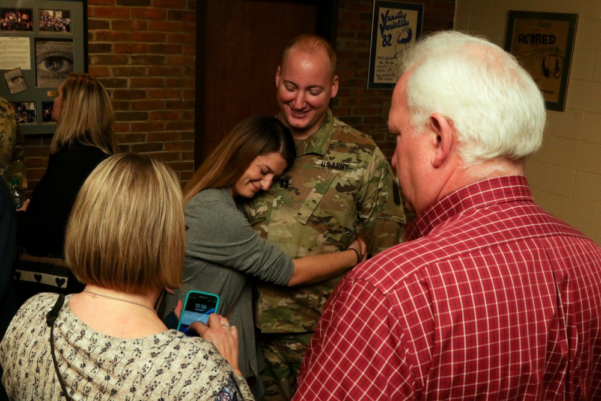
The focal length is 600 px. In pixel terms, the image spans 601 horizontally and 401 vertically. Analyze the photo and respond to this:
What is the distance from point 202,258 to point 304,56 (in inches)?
35.9

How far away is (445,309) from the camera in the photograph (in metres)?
1.01

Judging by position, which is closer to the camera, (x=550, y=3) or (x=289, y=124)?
(x=289, y=124)

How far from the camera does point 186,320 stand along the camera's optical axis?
1.86 metres

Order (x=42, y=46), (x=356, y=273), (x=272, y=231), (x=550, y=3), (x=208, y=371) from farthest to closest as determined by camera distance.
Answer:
1. (x=550, y=3)
2. (x=42, y=46)
3. (x=272, y=231)
4. (x=208, y=371)
5. (x=356, y=273)

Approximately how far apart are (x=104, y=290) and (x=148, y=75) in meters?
2.99

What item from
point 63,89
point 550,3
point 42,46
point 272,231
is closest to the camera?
point 272,231

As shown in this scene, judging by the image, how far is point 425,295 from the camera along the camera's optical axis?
101cm

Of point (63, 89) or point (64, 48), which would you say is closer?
point (63, 89)

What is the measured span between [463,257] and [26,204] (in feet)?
8.66

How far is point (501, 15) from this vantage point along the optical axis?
493cm

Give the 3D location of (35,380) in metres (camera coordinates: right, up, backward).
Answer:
(-0.59, -0.40, -1.32)

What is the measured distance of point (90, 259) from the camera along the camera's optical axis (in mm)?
1372

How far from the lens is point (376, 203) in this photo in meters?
2.52

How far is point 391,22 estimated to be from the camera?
5098 mm

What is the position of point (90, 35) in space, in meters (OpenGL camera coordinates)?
(-1.36, 1.07, -3.86)

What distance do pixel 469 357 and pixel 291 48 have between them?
1.72m

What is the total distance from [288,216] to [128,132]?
2.10 metres

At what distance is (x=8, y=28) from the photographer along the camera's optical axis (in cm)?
367

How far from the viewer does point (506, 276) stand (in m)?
1.07

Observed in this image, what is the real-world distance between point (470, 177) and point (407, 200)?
0.19 m

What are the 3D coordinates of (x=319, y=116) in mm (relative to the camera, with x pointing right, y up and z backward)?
(79, 348, -2482)

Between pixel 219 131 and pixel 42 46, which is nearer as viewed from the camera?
pixel 42 46
